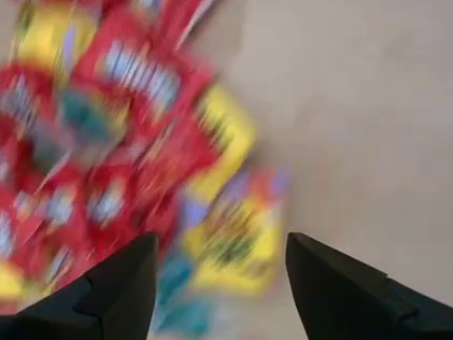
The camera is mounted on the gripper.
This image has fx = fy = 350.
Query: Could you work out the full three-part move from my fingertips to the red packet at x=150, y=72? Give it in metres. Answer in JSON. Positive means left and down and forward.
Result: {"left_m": 0.038, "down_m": -0.043, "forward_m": 0.144}
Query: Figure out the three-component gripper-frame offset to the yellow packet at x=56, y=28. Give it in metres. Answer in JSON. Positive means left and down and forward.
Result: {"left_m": 0.111, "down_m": -0.073, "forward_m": 0.184}
